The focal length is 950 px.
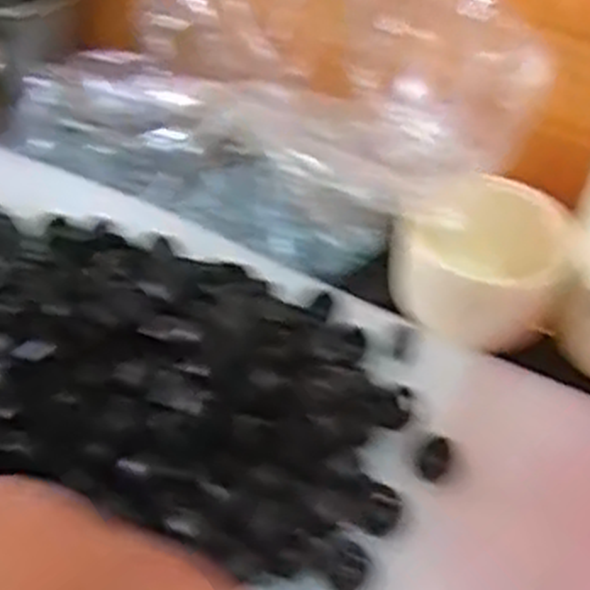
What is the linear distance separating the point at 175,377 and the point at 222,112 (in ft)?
0.422

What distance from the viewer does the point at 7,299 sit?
0.333 m

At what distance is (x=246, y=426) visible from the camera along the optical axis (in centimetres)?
32.1

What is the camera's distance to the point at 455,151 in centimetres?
38.2

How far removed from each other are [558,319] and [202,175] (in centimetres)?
16.3

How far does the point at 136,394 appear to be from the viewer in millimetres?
319

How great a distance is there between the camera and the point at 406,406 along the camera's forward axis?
13.95 inches

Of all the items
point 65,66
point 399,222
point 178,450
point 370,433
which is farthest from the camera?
point 65,66

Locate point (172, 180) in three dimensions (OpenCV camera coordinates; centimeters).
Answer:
(-5.4, -5.0, 41.7)

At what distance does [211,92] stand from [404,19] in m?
0.084

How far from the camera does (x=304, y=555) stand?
310 millimetres

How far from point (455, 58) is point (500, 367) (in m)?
0.126

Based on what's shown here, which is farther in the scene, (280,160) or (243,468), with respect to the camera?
(280,160)

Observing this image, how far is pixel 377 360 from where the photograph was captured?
1.231 ft

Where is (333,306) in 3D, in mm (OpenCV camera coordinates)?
(15, 4, 387)

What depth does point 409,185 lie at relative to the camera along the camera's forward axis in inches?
15.16

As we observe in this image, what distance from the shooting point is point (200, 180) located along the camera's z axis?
1.369 ft

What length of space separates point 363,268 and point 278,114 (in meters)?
0.077

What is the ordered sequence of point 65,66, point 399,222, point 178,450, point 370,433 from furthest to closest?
point 65,66, point 399,222, point 370,433, point 178,450

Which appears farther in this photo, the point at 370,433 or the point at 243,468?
the point at 370,433

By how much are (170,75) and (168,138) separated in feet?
0.086

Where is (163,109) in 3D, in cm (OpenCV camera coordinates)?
(-5.5, -7.8, 40.2)

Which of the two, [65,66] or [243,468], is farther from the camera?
[65,66]
